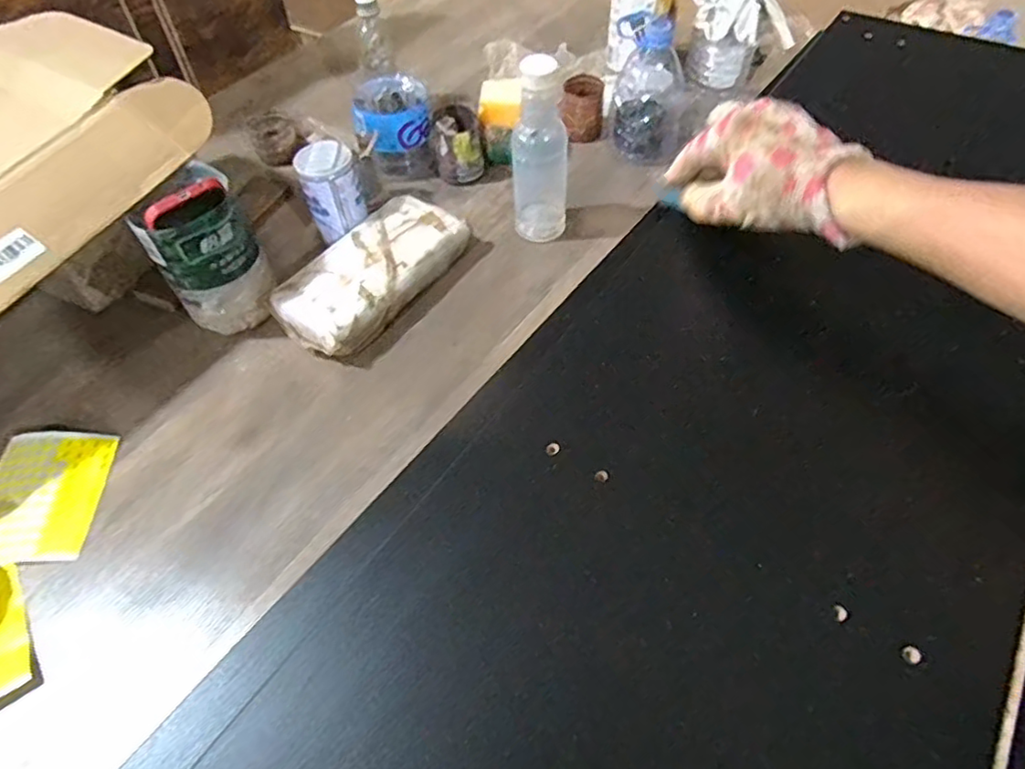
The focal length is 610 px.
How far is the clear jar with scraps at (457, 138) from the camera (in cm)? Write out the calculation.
Opposite edges: (452, 102), (463, 185)
Physical span ≈ 11.6 cm
Span in the image = √((463 - 452)² + (185 - 102)²) = 84 px
Distance from the camera = focal length × physical span / span in the image = 610 × 11.6 / 84 = 84.2 cm
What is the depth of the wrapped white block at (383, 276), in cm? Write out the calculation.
Opposite edges: (292, 338), (452, 213)
Physical span ≈ 23.8 cm
Span in the image = √((452 - 292)² + (338 - 213)²) = 203 px
Distance from the camera = focal length × physical span / span in the image = 610 × 23.8 / 203 = 71.5 cm
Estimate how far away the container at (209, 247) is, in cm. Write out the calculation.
Opposite edges: (164, 182), (259, 325)
Physical span ≈ 18.5 cm
Span in the image = √((259 - 164)² + (325 - 182)²) = 172 px
Distance from the camera = focal length × physical span / span in the image = 610 × 18.5 / 172 = 65.6 cm
